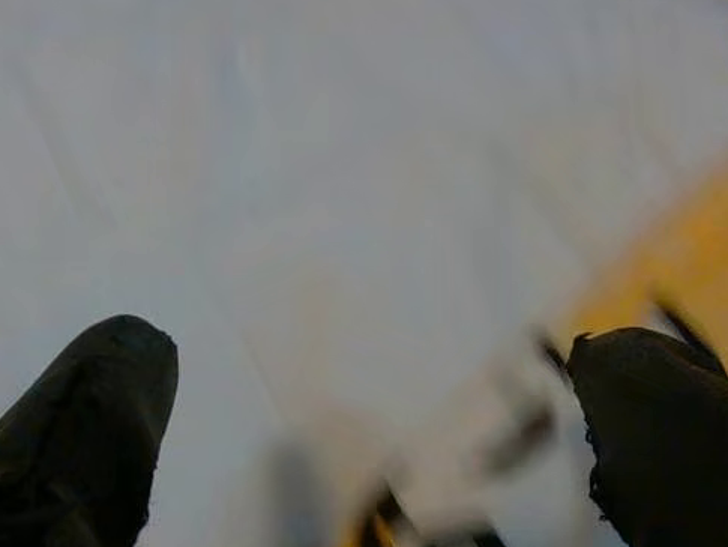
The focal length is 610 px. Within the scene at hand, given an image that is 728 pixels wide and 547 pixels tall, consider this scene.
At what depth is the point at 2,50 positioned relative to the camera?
0.835ft

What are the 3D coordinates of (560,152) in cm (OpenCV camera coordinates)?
(6.9, -4.3, 22.5)

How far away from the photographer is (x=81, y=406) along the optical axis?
0.229ft

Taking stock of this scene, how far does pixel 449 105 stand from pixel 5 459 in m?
0.206

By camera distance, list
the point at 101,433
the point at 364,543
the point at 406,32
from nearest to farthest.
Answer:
the point at 101,433
the point at 364,543
the point at 406,32

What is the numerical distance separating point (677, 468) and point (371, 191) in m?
0.153

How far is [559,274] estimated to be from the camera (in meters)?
0.196

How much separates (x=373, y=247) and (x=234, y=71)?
10.1 cm

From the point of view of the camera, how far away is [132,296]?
19.4cm

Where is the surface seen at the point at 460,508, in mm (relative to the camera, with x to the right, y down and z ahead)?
(24, 59, 155)

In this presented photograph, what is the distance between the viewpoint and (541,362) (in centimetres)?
17.7

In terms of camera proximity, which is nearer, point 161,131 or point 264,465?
point 264,465

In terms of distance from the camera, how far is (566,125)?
23.2 centimetres

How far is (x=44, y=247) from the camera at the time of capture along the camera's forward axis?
0.666 feet

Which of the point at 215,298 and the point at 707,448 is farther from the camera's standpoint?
the point at 215,298

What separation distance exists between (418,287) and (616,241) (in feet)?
0.214

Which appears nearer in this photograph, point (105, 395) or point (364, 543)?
point (105, 395)

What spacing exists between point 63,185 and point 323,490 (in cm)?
14.4

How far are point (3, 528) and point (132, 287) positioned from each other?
14.6 centimetres

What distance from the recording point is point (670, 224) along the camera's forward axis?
199 millimetres

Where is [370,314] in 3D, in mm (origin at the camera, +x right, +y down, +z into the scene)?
(1, 13, 190)

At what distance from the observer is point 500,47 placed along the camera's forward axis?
25.3 cm

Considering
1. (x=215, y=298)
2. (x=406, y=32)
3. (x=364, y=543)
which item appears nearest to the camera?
(x=364, y=543)
